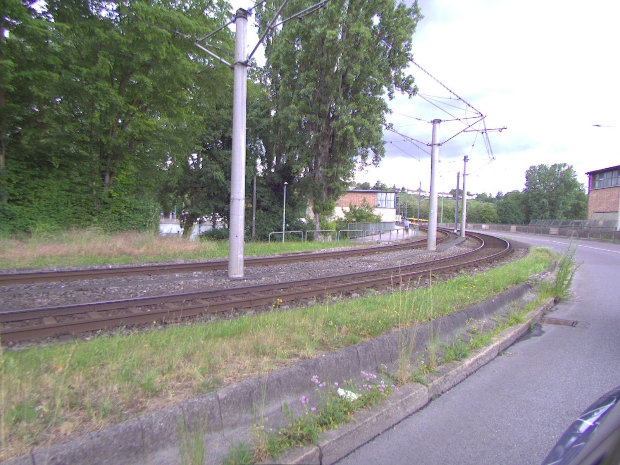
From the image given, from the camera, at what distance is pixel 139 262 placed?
1206cm

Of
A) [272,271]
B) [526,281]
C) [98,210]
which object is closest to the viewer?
[526,281]

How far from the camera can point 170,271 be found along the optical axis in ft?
32.3

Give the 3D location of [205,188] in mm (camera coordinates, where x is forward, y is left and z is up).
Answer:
(24418, 6743, 2764)

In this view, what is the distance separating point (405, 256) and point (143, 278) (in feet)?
37.1

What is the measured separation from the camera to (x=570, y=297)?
29.0 feet

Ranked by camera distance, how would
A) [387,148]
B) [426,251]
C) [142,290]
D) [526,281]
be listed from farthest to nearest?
[387,148]
[426,251]
[526,281]
[142,290]

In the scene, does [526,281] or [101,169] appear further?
[101,169]

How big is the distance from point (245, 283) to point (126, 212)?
1014 centimetres

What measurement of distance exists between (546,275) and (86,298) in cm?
978

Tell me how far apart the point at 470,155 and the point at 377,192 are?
25315 millimetres

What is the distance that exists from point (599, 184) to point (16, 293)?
2672 inches

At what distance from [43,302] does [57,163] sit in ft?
43.0

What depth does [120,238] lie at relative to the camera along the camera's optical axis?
14.8 meters

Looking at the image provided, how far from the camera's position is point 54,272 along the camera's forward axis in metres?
9.49

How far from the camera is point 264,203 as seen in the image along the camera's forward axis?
1064 inches

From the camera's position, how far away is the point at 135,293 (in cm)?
747

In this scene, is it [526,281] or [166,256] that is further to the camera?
[166,256]

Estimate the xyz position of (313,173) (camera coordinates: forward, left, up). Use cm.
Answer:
(2625, -21, 386)

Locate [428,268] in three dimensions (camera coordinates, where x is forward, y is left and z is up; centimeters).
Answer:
(1333, -398, -117)

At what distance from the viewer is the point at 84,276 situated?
8674mm

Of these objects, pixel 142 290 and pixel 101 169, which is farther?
pixel 101 169

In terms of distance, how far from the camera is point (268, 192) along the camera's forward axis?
28.2 metres
